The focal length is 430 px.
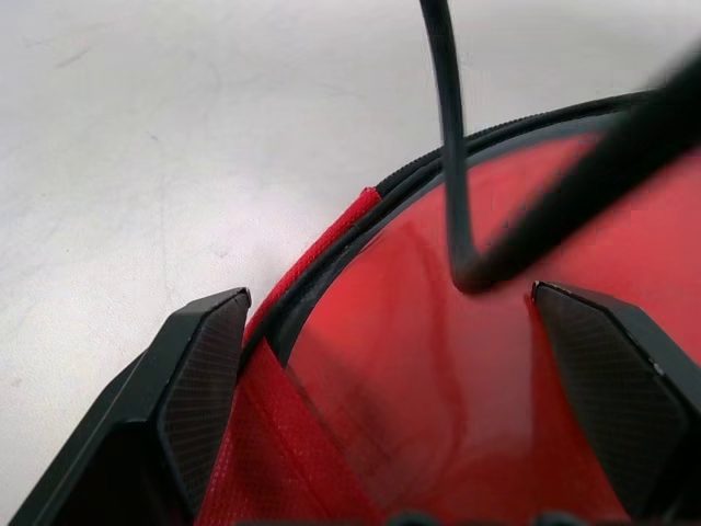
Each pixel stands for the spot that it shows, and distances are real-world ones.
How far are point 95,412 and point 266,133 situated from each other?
0.118 meters

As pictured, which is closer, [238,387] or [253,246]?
[238,387]

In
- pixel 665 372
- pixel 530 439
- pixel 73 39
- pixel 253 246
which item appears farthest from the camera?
pixel 73 39

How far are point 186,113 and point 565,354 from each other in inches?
5.97

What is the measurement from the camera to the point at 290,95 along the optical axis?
166 millimetres

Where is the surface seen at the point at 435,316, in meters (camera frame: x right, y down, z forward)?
(0.022, 0.013, 0.105)

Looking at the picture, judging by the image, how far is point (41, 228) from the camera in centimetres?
14.0

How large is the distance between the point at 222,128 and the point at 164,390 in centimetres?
12.1

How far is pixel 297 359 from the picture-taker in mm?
101

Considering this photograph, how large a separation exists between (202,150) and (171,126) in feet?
0.064

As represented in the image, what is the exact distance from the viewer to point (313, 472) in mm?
85

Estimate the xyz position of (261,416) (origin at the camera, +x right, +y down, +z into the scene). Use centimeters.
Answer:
(-1.8, 3.3, 9.1)

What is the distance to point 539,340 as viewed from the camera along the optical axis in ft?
0.322

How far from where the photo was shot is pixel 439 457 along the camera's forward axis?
9.0cm

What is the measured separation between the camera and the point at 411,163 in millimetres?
130

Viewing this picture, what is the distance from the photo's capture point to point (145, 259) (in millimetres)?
132

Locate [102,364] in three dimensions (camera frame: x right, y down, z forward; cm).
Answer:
(-6.5, 2.7, 11.4)

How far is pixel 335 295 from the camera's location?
0.108 metres

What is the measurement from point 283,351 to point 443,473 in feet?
0.143

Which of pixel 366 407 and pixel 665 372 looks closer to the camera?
pixel 665 372

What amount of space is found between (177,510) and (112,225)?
4.04 inches

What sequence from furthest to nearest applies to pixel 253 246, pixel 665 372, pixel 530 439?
pixel 253 246 → pixel 530 439 → pixel 665 372

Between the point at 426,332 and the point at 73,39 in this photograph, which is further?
the point at 73,39
